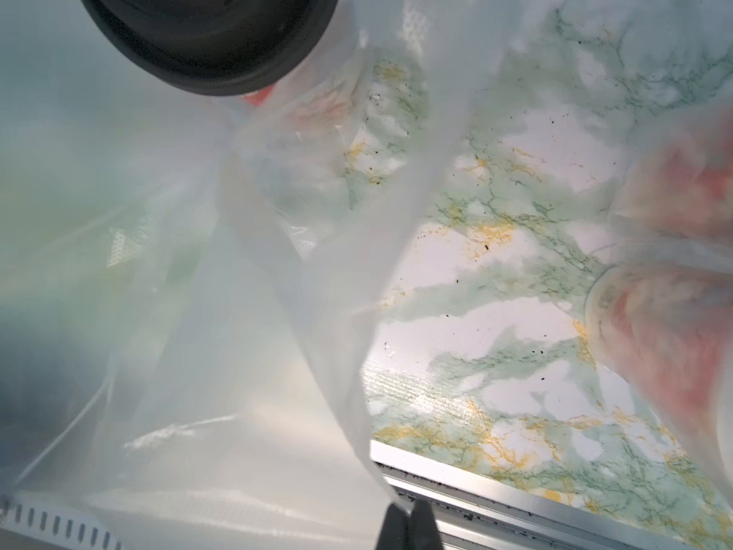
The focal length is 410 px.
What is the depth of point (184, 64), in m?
0.136
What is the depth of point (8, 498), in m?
0.334
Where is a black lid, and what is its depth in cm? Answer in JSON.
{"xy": [213, 7], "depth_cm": 12.3}
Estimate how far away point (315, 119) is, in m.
0.295
